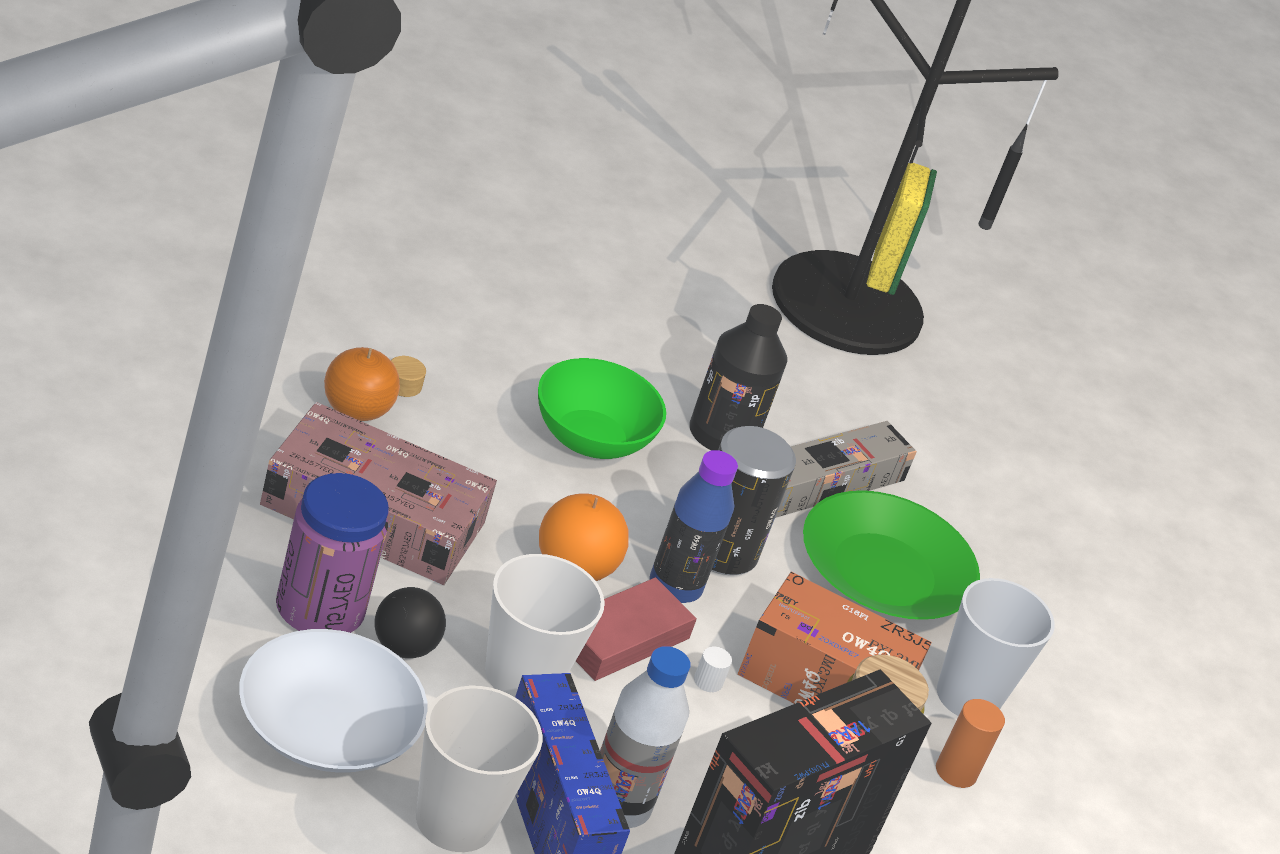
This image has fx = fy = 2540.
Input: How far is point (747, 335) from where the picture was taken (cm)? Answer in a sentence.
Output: From the viewpoint of this photo, point (747, 335) is 228 cm away.
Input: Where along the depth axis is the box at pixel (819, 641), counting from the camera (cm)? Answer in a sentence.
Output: The z-distance from the camera to the box at pixel (819, 641) is 207 cm.
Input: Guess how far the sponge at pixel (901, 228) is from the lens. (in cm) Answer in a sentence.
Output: The camera is separated from the sponge at pixel (901, 228) by 227 cm.
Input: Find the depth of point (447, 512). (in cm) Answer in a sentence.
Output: From the lens, point (447, 512) is about 210 cm away.
